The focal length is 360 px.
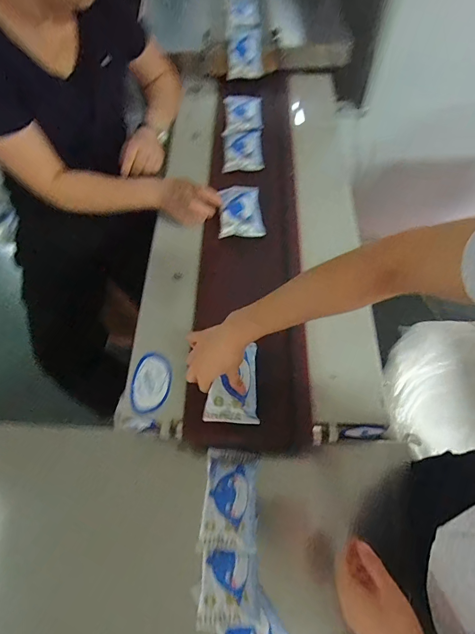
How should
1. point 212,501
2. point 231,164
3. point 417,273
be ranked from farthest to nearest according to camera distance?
point 231,164
point 212,501
point 417,273

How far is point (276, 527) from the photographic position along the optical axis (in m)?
0.939

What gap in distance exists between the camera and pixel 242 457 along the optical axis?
23.98 inches

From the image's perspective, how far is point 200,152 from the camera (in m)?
0.952

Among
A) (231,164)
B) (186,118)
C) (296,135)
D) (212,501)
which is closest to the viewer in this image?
(212,501)

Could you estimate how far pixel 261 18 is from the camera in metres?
1.073

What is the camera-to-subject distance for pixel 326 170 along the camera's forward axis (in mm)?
1377

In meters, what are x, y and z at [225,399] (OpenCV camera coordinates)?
(-0.018, 0.123, 0.536)

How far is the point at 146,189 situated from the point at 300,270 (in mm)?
342

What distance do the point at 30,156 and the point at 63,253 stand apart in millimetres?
337

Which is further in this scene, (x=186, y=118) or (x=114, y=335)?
(x=114, y=335)

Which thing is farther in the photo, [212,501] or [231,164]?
[231,164]

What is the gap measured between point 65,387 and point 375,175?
1.400 m

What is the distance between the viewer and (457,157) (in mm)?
1419

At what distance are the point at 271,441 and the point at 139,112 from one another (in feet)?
2.741

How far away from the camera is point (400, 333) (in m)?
0.997

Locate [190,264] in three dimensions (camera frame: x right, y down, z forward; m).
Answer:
(-0.090, -0.102, 0.699)

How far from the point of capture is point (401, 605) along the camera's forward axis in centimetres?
35.1

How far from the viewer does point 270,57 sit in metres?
1.022

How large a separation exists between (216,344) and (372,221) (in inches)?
61.22

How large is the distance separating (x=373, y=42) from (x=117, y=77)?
28.87 inches

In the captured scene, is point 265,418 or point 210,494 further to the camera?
point 265,418

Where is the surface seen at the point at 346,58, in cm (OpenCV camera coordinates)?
(35.1, -83.2, 116.6)
